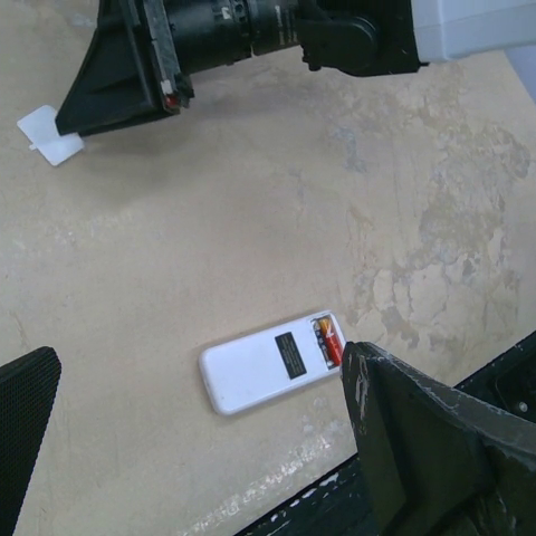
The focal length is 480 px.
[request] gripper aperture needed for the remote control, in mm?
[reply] Roughly 54 millimetres
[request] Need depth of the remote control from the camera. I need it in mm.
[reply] Roughly 389 millimetres
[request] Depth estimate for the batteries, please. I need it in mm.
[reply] Roughly 420 millimetres
